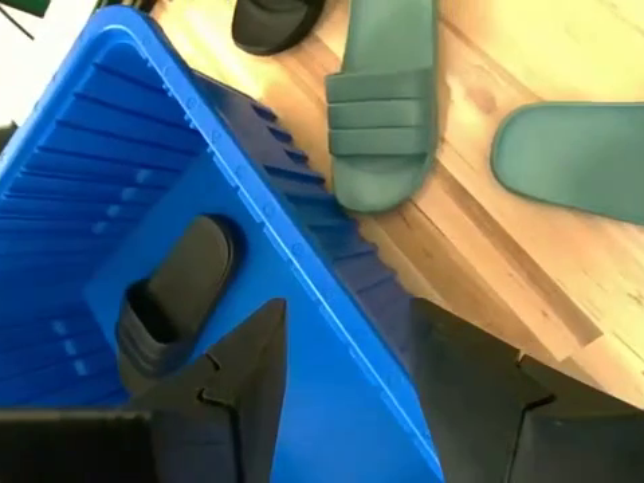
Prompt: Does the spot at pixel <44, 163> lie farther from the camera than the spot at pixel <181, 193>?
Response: No.

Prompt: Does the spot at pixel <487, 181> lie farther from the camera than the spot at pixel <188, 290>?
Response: No.

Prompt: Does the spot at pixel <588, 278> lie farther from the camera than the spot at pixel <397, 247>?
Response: No.

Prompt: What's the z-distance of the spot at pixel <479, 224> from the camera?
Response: Roughly 407mm.

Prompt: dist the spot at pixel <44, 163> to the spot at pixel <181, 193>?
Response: Roughly 169mm.

